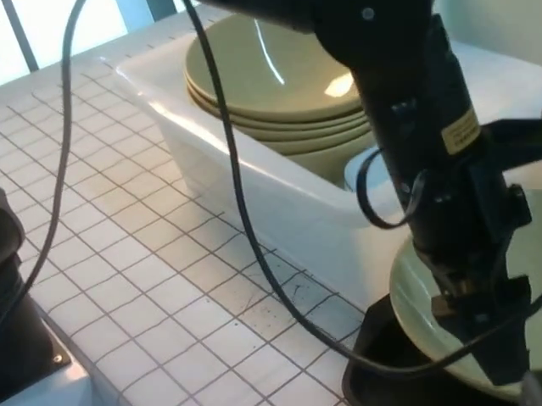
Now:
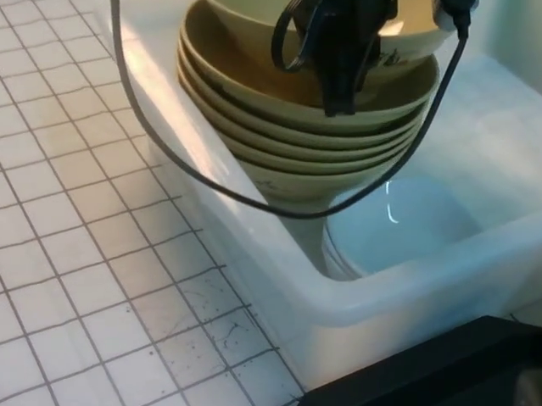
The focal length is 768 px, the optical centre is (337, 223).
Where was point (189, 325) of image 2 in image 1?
[260, 297]
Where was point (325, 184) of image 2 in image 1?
[337, 155]
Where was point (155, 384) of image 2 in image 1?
[246, 343]
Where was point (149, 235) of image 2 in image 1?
[207, 245]
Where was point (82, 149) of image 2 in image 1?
[134, 202]
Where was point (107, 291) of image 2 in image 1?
[186, 292]
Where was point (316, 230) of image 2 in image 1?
hidden
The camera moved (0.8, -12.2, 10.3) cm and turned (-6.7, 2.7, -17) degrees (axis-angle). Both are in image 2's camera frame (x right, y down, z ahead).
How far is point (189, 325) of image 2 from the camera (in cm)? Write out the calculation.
Match in image 1: (260, 297)
Lens distortion: small
Without the rotation = (260, 297) rotated by (6.7, -2.7, 17) degrees = (219, 177)
Shift in y = 177 - 325 = -148 px
Pixels from centre = 177 - 223 = -46 px
Depth = (focal length × move down - pixels from centre × move ahead) / shift = (768 × (-12.2) - (-46) × 10.3) / (-148) = (-9369.6 - (-473.8)) / (-148) = -8895.8 / (-148) = 60.1 cm
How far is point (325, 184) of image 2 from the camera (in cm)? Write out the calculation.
Match in image 1: (337, 155)
Lens distortion: small
Without the rotation = (337, 155) rotated by (6.7, -2.7, 17) degrees = (335, 62)
Shift in y = 62 - 184 = -122 px
Pixels from centre = 62 - 223 = -161 px
Depth = (focal length × move down - pixels from centre × move ahead) / shift = (768 × (-12.2) - (-161) × 10.3) / (-122) = (-9369.6 - (-1658.3)) / (-122) = -7711.3 / (-122) = 63.2 cm
